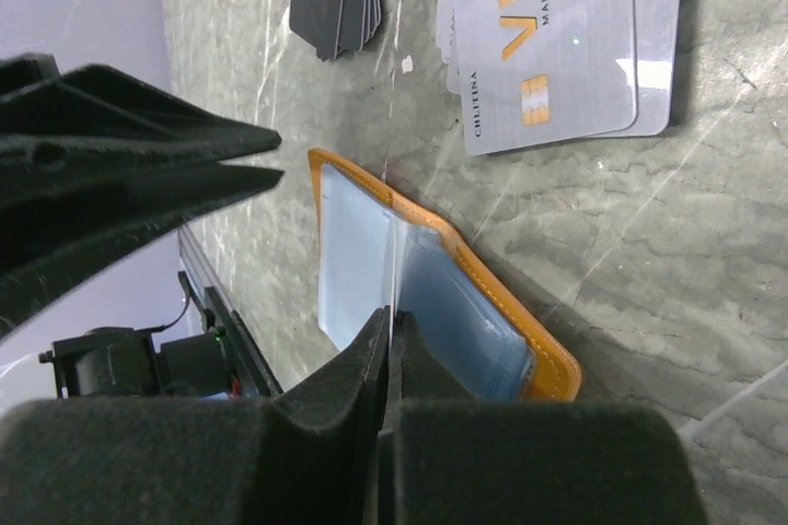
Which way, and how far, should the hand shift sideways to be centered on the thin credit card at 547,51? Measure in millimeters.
right by 38 mm
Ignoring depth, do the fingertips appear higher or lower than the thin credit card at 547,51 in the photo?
lower
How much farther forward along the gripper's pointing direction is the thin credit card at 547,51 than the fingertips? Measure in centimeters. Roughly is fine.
approx. 3 cm
